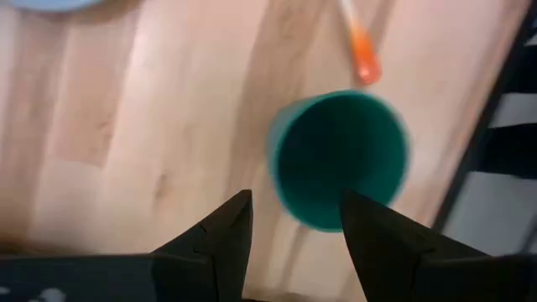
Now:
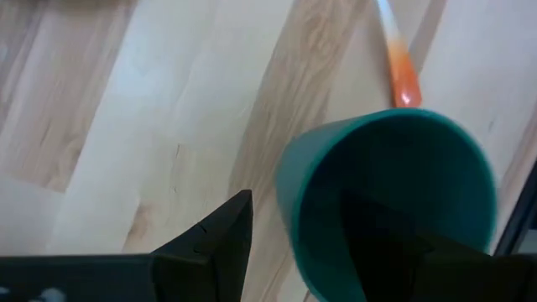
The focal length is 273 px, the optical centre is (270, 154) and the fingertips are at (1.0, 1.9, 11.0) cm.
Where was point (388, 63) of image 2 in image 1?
[350, 45]
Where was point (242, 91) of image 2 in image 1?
[232, 78]
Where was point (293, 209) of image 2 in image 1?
[275, 169]
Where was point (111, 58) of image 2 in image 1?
[126, 56]
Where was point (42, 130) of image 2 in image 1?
[80, 120]
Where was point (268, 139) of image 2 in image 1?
[257, 113]
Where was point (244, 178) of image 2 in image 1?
[241, 145]
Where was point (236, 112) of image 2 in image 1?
[228, 97]
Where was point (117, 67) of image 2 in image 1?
[132, 65]
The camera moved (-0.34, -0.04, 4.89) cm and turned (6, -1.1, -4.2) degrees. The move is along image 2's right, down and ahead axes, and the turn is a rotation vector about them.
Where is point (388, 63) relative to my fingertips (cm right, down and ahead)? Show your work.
Same point in image 1: (350, 45)
Lens distortion: small
Corrected for the turn = (350, 45) rotated by (-6, 1.1, 4.2) degrees = (359, 82)
Shift in x = 359 - 388 = -29 px
Pixels from centre = 359 - 270 = 89 px
Depth = (focal length * move right - pixels from centre * move ahead) / shift = (273 * (-0.34) - 89 * 4.89) / (-29) = (-92.82 - 435.21) / (-29) = -528.03 / (-29) = 18.2 cm
Right of the camera = (x - centre x) * depth / focal length = (388 - 270) * 18.2 / 273 = 7.9 cm
Down from the camera = (y - centre y) * depth / focal length = (63 - 154) * 18.2 / 273 = -6.1 cm
From the fingertips = (right, down, depth) - fingertips = (7.9, -6.1, 18.2) - (1.0, 1.9, 11.0) = (6.9, -8.0, 7.2) cm
Would the fingertips close on that exact spot? no
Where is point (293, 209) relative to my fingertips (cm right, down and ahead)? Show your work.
Same point in image 1: (275, 169)
Lens distortion: small
Corrected for the turn = (275, 169) rotated by (-6, 1.1, 4.2) degrees = (278, 198)
Shift in x = 278 - 293 = -15 px
Pixels from centre = 278 - 270 = 8 px
Depth = (focal length * move right - pixels from centre * move ahead) / shift = (273 * (-0.34) - 8 * 4.89) / (-15) = (-92.82 - 39.12) / (-15) = -131.94 / (-15) = 8.8 cm
Right of the camera = (x - centre x) * depth / focal length = (293 - 270) * 8.8 / 273 = 0.7 cm
Down from the camera = (y - centre y) * depth / focal length = (209 - 154) * 8.8 / 273 = 1.8 cm
From the fingertips = (right, down, depth) - fingertips = (0.7, 1.8, 8.8) - (1.0, 1.9, 11.0) = (-0.3, -0.1, -2.2) cm
Would the fingertips close on that exact spot? yes
